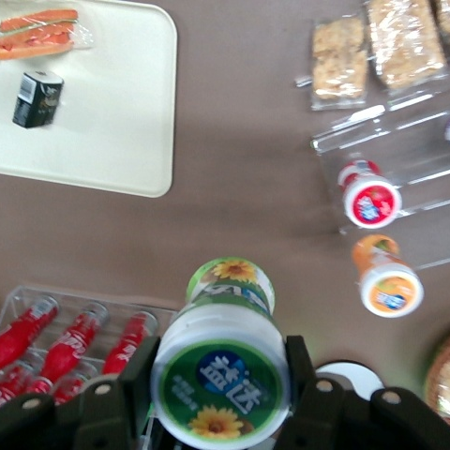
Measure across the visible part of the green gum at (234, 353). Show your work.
True size ≈ 4.7 cm
Edge pixels: (156, 353), (285, 353)
Size in the image = 285 − 156 = 129 px
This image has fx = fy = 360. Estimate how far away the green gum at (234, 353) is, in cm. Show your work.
Depth = focal length × true size ÷ size in the image = 360 × 4.7 ÷ 129 = 13.1 cm
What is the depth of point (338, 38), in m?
0.432
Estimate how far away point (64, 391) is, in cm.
54.6
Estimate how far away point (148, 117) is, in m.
0.528
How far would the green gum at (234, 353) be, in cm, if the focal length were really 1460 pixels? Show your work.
Depth = focal length × true size ÷ size in the image = 1460 × 4.7 ÷ 129 = 53.2 cm
